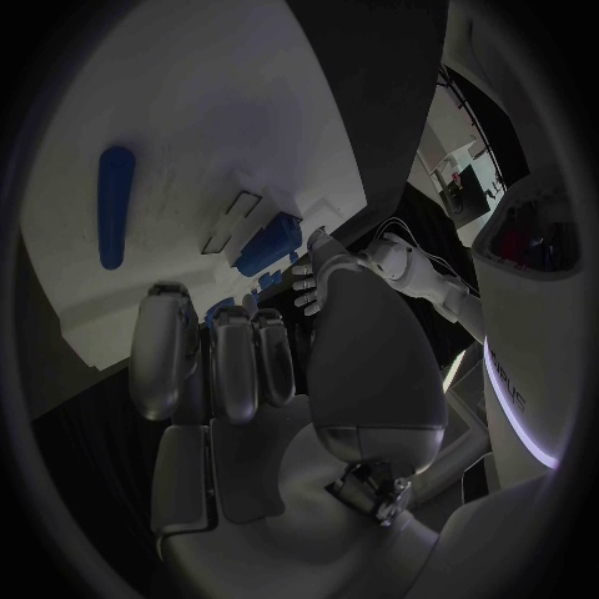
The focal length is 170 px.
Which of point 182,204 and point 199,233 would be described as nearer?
point 182,204

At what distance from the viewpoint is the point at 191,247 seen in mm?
111

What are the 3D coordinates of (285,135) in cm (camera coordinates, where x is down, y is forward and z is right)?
(-7.3, 7.8, -0.5)

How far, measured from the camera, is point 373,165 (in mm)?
162

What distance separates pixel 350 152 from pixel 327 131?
43 millimetres

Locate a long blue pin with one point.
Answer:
(115, 206)

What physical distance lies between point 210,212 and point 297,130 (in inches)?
2.65

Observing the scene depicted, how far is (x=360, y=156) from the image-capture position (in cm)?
13.3

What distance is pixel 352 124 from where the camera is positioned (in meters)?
0.092

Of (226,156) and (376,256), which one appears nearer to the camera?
(226,156)

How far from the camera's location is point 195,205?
0.271 ft

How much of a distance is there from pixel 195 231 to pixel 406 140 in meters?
0.236

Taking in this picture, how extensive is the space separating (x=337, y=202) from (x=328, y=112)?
0.129 m

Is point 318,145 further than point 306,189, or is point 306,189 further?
point 306,189

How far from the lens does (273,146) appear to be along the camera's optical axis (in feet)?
0.266

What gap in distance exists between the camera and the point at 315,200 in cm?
16.2

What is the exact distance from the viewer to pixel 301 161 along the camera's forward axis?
103 mm

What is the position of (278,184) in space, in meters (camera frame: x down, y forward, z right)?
(-0.067, 0.112, -0.011)
